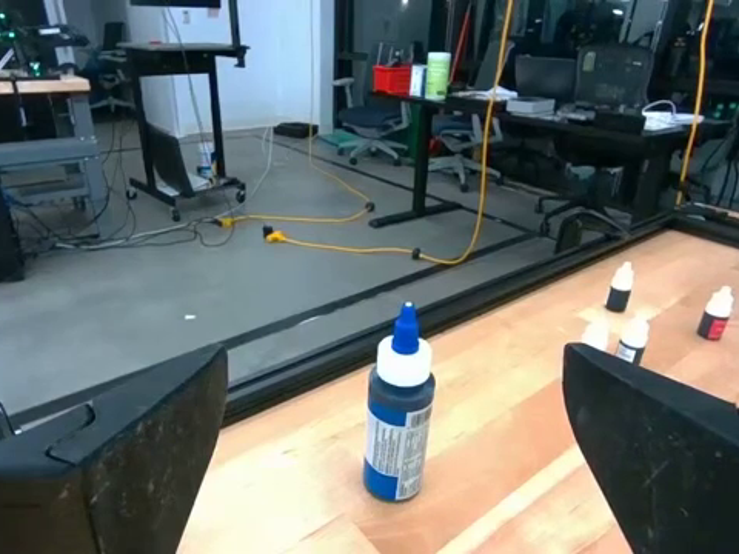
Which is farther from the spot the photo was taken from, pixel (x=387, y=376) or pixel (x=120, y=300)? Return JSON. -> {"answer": "pixel (x=120, y=300)"}
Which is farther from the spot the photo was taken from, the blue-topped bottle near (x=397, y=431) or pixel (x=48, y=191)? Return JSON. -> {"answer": "pixel (x=48, y=191)"}
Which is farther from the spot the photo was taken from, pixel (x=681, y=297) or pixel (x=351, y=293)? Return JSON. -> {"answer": "pixel (x=351, y=293)"}
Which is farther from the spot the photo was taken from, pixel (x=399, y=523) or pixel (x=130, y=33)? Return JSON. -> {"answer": "pixel (x=130, y=33)"}
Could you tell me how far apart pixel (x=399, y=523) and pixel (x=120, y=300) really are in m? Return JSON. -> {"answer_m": 2.06}
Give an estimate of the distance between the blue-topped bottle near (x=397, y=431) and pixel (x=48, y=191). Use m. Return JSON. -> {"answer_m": 2.88}
